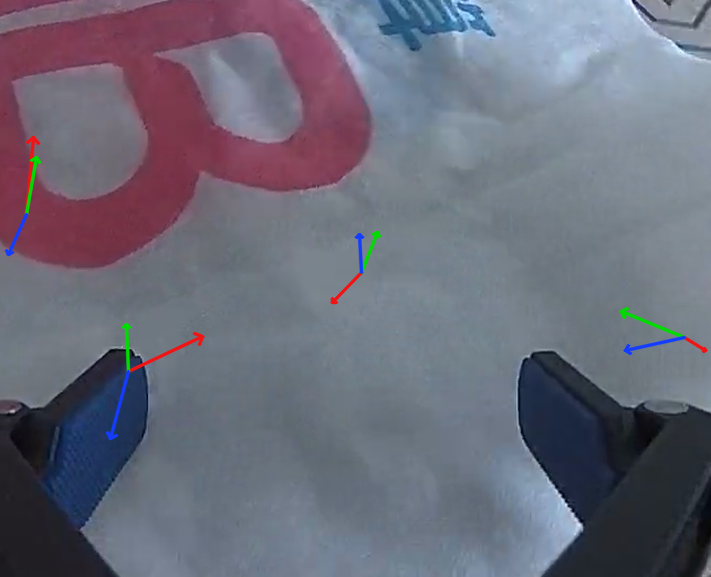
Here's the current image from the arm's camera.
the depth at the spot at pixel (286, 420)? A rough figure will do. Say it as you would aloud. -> Seventeen centimetres
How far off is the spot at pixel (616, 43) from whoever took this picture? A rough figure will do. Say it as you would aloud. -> Twenty-six centimetres
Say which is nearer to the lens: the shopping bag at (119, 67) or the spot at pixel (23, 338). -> The spot at pixel (23, 338)
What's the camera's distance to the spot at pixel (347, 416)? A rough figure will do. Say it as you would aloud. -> Eighteen centimetres
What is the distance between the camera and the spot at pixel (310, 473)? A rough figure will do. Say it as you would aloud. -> Seventeen centimetres
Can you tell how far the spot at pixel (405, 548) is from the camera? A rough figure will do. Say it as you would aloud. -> Sixteen centimetres
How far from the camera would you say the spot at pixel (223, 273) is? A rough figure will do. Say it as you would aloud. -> Nineteen centimetres
